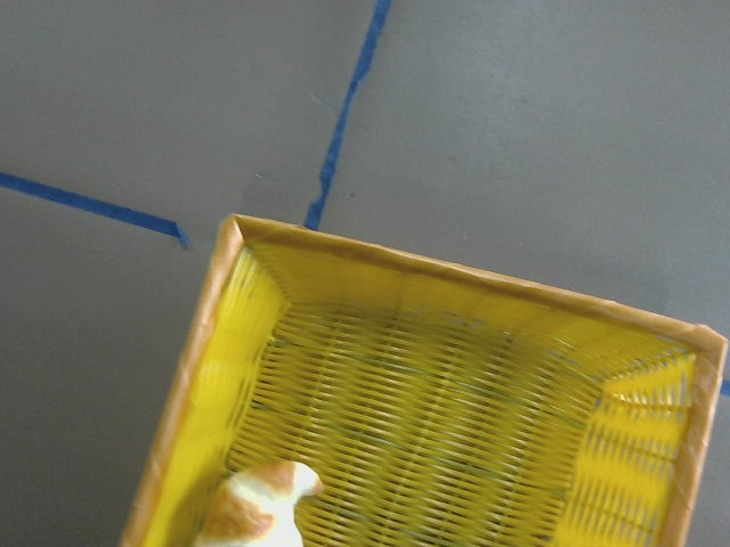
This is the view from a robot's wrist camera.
Point (x=228, y=285) and point (x=11, y=64): which one is nearer to the camera?

Point (x=228, y=285)

Point (x=73, y=120) and point (x=204, y=388): which one is nearer to the camera?

Point (x=204, y=388)

Is point (x=368, y=491) in excess of 25 inches from the lens? Answer yes or no.

No

Please report the distance between the lens and point (x=142, y=374).

14.0 inches

